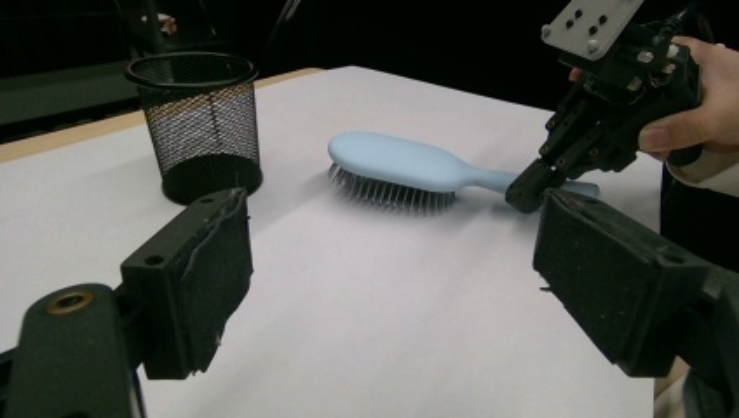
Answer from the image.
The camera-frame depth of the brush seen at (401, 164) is 30.1 cm.
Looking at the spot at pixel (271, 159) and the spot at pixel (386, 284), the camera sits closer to the spot at pixel (386, 284).
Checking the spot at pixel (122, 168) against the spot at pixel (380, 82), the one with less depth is the spot at pixel (122, 168).
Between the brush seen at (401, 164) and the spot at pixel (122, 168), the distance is 25.6 cm.
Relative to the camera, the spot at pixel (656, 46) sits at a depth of 21.6 cm.
